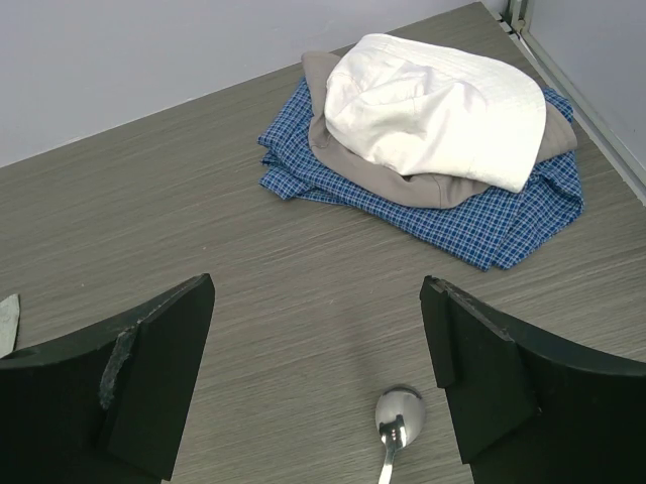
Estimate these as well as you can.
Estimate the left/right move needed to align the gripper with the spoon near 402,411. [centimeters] Roughly 6.3 centimeters right.
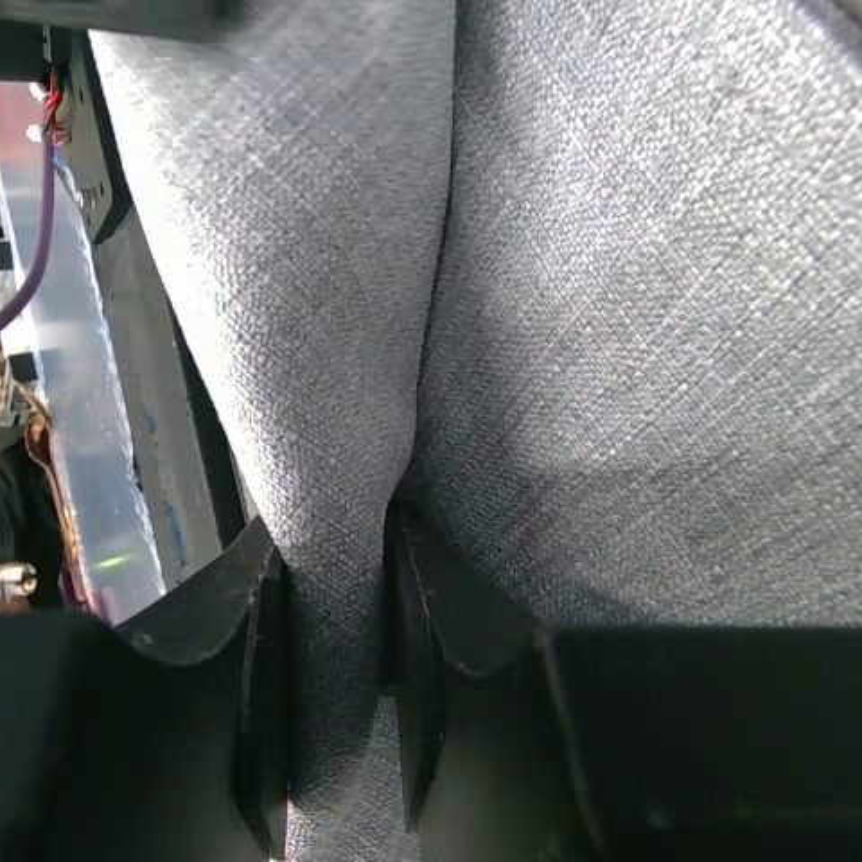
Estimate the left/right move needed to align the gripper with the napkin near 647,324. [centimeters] Roughly 3.9 centimeters right.
